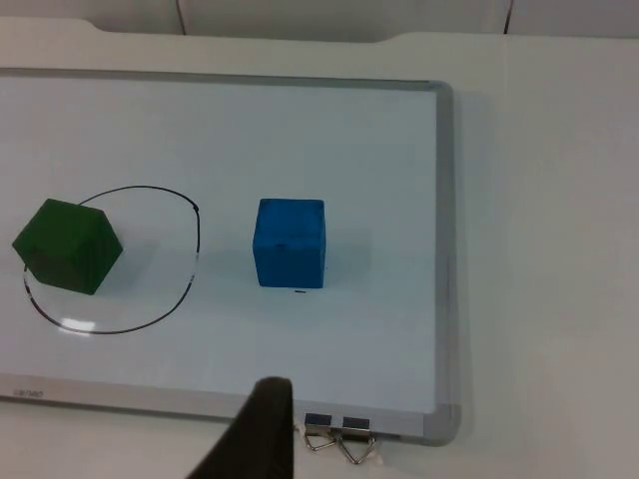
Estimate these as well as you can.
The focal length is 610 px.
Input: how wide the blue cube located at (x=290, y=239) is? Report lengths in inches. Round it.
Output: 2 inches
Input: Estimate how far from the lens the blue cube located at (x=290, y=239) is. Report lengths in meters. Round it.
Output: 0.43 meters
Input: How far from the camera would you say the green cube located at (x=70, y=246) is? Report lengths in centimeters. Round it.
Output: 44 centimeters
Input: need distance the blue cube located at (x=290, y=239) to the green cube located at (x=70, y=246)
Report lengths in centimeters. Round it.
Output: 16 centimeters
